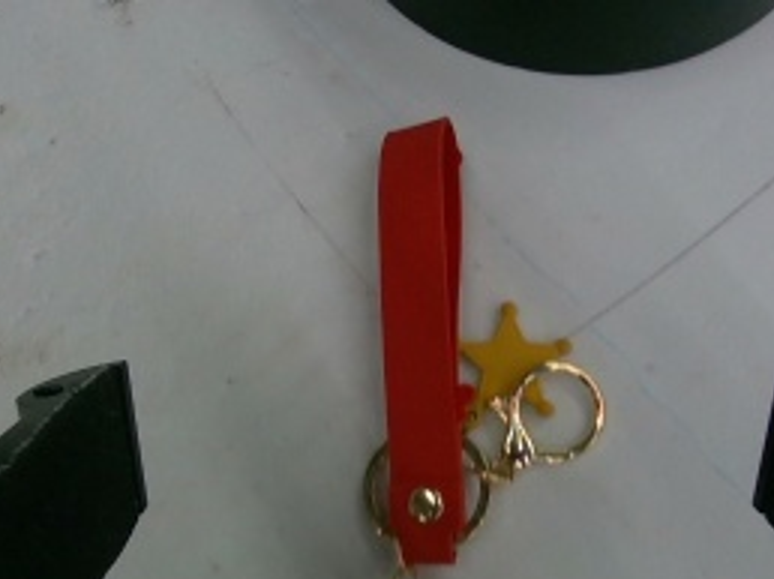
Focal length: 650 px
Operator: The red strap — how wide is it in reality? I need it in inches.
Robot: About 0.6 inches.
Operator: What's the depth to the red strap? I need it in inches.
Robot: Around 6.1 inches.
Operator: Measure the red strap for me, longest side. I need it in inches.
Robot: That's around 4.1 inches.
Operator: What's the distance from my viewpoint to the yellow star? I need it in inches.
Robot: The depth is 6.3 inches.
